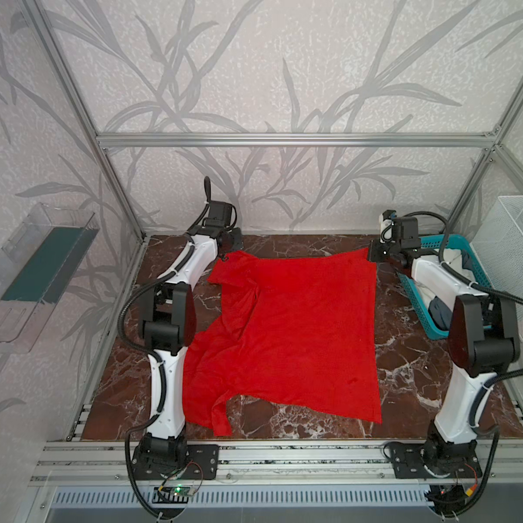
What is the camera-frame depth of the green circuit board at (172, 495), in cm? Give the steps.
Real span ≈ 8.8 cm
Edge pixels: (153, 495), (192, 495)
Span in pixels = 192 − 153 = 39 px
Focal length ≈ 320 px
Distance = focal length × real span ÷ span in pixels = 320 × 8.8 ÷ 39 = 72.2 cm
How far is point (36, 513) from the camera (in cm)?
69.4
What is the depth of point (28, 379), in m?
0.736
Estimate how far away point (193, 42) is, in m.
0.798
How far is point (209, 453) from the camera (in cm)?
75.9
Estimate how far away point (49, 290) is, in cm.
61.8
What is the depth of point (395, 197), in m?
1.175
